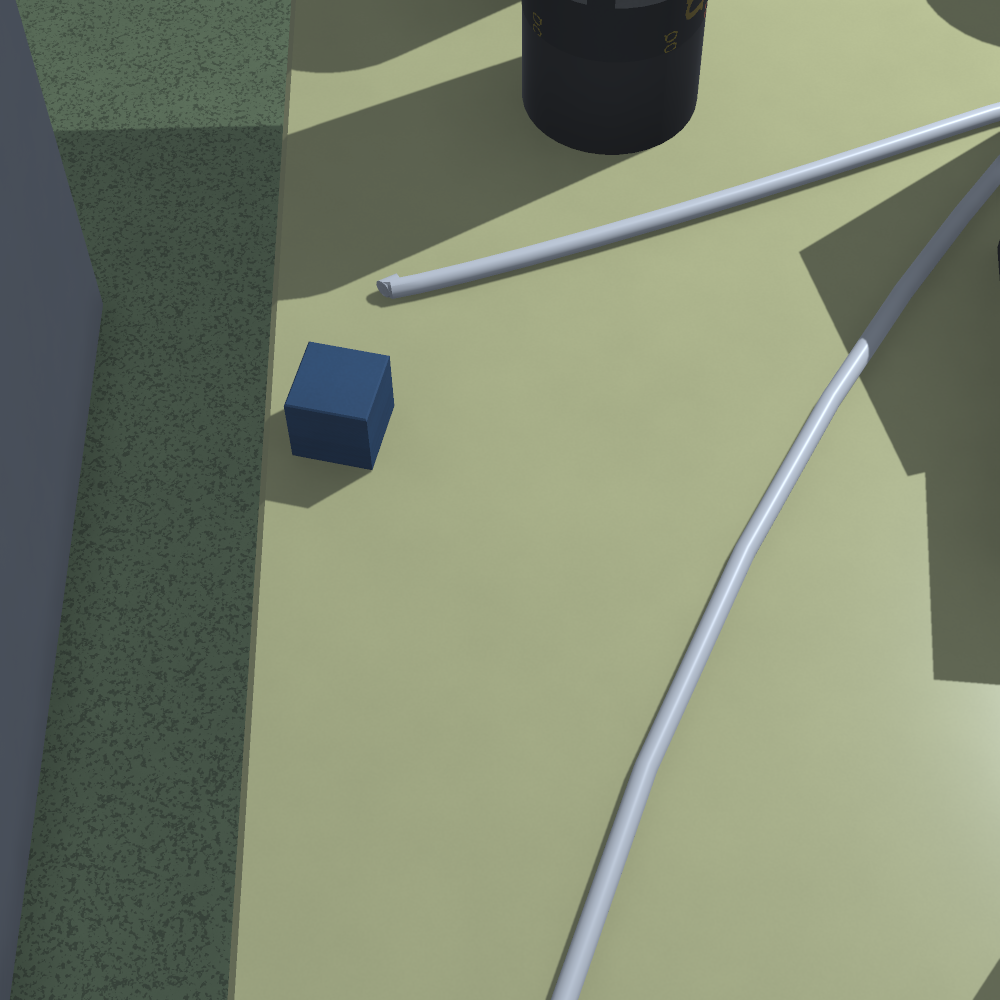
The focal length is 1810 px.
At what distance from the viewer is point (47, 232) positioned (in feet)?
4.477

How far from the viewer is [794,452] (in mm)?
525

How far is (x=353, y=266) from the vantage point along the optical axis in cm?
57.6

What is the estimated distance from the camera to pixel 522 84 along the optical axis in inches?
24.15

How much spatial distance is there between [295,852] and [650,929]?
0.301ft

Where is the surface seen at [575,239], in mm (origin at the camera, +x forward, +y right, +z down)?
(573, 24, -82)

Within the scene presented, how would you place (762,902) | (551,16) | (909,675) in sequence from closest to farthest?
(762,902) → (909,675) → (551,16)

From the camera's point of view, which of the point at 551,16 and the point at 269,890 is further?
the point at 551,16

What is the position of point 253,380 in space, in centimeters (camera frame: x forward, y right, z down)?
(150.6, -20.5, -9.9)

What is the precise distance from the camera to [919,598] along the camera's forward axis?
503 millimetres

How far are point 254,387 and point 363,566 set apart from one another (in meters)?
1.011

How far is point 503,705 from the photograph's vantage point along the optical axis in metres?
0.485

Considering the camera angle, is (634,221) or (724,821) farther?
(634,221)

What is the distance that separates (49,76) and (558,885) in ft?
4.692

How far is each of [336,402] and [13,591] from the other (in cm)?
78.8

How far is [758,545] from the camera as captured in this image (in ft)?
1.667

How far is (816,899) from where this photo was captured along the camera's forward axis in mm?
453

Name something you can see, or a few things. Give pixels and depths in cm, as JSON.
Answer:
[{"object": "cube", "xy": [339, 405], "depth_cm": 51.3}]
